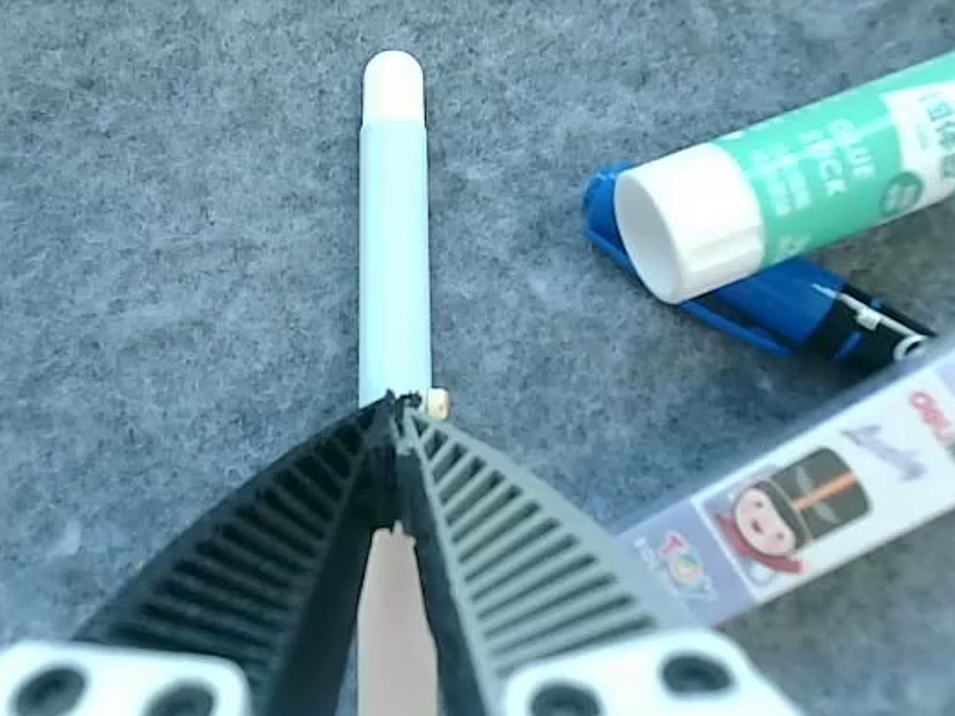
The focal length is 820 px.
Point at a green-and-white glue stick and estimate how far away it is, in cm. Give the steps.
Pixel: (717, 212)
Opposite edges: (801, 108), (848, 234)
Span in pixels = √((848 − 801)² + (234 − 108)²) = 134 px
Physical span ≈ 1.8 cm
Depth = focal length × physical span / span in pixels = 820 × 1.8 / 134 = 11.0 cm
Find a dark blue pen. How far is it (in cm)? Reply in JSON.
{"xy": [793, 306], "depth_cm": 12.1}
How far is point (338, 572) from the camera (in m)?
0.101
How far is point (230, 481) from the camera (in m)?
0.145
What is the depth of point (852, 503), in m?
0.104
